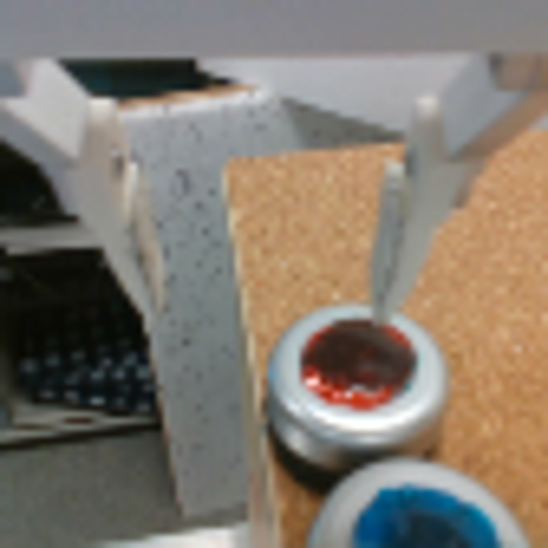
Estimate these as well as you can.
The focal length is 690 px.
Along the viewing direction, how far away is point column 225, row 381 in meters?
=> 1.40
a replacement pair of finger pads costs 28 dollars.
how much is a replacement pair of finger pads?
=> a replacement pair costs 28 dollars.
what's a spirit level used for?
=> it's used to check whether a surface is perfectly horizontal or vertical.
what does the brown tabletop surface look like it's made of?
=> it looks like it's made of cork.
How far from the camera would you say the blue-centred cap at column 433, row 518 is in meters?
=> 0.20
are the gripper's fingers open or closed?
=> open
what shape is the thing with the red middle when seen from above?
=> round, like a disc
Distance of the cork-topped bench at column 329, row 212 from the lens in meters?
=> 0.38
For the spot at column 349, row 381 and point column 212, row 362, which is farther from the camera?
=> point column 212, row 362
